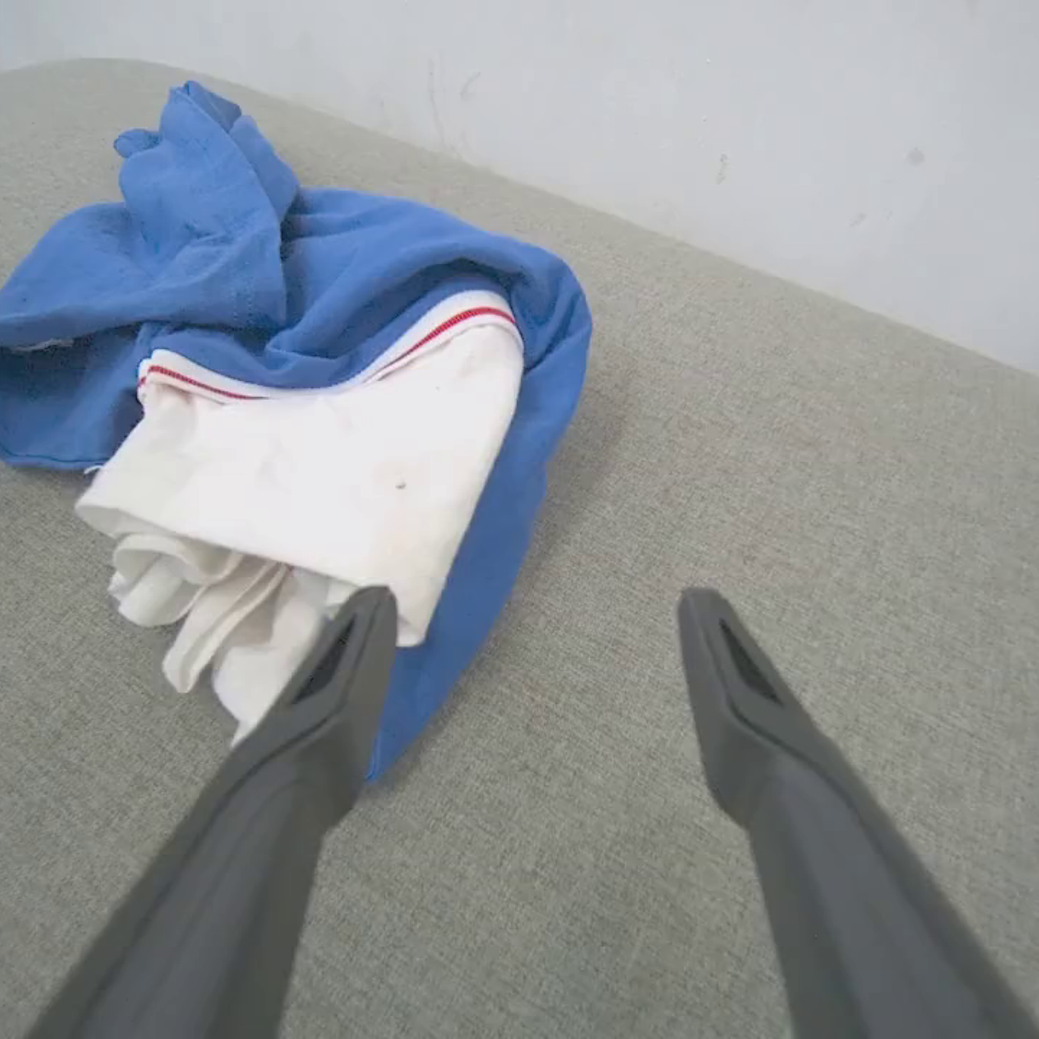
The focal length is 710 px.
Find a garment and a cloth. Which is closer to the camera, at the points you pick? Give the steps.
Garment: at (247, 272), depth ≈ 24.7 cm
Cloth: at (279, 500), depth ≈ 18.4 cm
Depths: 18.4 < 24.7
Closer: cloth
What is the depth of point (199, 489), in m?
0.186
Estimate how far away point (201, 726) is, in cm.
19.5
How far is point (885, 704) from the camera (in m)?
0.213
